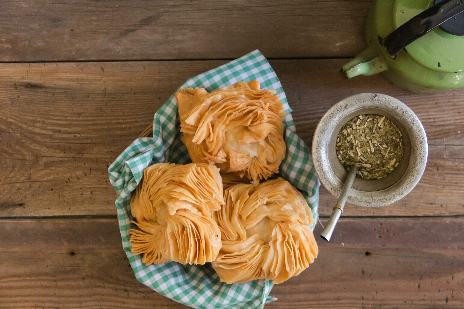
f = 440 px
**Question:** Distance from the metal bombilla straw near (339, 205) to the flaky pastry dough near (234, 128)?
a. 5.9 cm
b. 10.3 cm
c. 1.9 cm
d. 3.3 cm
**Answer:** b. 10.3 cm

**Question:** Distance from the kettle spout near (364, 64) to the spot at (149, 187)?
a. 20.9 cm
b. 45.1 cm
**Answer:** a. 20.9 cm

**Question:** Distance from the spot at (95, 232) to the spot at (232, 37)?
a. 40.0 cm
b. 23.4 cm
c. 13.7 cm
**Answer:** b. 23.4 cm

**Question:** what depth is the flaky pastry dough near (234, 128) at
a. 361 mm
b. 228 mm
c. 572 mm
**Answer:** a. 361 mm

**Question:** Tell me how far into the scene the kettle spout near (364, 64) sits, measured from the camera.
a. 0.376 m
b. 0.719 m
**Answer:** a. 0.376 m

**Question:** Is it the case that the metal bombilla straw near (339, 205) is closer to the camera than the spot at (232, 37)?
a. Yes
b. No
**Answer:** a. Yes

